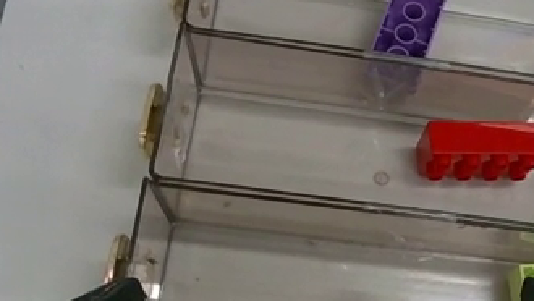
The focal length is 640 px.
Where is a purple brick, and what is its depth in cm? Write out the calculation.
Location: (410, 18)
Endpoints: (385, 15), (432, 32)
Span in the image = √((432 − 385)² + (32 − 15)²) = 50 px
Physical span ≈ 2.9 cm
Distance = focal length × physical span / span in the image = 640 × 2.9 / 50 = 37.1 cm
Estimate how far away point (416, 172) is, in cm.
36.3
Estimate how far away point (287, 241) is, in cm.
34.0
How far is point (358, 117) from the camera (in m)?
0.368
